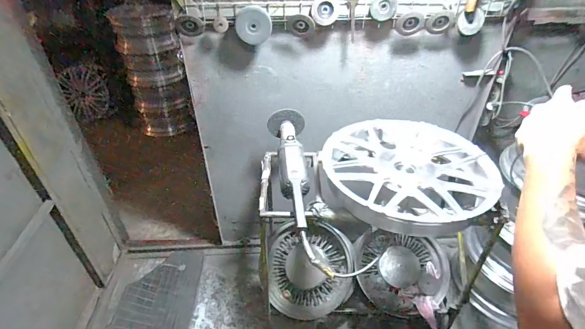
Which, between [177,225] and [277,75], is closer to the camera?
[277,75]

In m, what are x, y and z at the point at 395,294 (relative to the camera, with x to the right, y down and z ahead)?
(0.380, 0.482, 1.200)

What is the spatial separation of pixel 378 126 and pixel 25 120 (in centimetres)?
117.1

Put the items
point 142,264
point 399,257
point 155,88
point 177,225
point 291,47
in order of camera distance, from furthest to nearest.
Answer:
point 155,88
point 177,225
point 142,264
point 399,257
point 291,47

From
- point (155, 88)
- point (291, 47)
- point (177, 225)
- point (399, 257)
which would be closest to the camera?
point (291, 47)

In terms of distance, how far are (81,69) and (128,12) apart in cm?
52.8

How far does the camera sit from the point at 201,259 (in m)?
1.54

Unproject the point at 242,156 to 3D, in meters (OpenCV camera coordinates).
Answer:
(-0.216, -0.037, 1.408)

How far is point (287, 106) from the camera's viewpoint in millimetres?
1303

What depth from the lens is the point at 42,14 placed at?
6.253 feet

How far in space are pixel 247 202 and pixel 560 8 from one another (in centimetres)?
137.1

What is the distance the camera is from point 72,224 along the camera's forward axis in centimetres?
127.4

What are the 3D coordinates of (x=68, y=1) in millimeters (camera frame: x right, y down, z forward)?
(-1362, -993, 1969)

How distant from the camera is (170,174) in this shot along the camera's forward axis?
174.3cm

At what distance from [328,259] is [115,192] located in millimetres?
1032

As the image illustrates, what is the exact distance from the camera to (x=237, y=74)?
3.846ft

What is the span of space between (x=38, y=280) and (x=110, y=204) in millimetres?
452

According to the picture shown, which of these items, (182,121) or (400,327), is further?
(182,121)

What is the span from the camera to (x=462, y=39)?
3.559ft

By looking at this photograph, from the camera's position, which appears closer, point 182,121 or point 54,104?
point 54,104

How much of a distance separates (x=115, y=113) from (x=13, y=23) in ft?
4.87

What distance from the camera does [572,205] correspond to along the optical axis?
1.181 feet

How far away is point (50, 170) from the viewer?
114.2 centimetres
